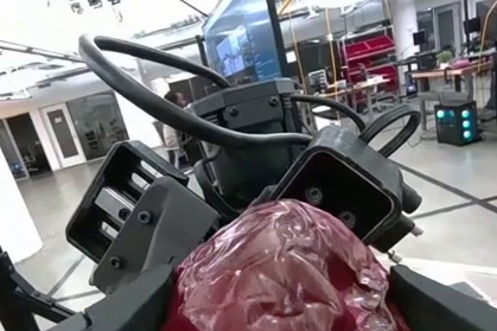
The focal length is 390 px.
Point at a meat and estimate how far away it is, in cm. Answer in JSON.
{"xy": [287, 320], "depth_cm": 8.0}
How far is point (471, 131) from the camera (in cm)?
474.5
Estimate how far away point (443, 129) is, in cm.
503.2
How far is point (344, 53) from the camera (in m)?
5.83
